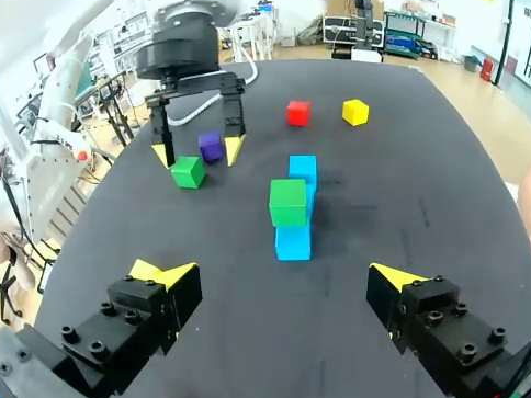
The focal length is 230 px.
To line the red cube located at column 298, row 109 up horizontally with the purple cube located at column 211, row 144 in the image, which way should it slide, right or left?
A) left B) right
A

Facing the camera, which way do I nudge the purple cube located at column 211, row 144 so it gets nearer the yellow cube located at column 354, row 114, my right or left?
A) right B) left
B

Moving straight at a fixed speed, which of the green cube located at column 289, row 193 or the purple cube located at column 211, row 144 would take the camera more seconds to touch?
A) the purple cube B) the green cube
A

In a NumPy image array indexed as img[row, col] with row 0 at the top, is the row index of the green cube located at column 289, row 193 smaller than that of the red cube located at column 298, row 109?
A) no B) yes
A

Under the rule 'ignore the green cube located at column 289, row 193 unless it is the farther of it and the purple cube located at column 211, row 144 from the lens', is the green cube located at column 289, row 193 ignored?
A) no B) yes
B

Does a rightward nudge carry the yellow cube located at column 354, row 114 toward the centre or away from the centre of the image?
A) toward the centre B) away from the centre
B

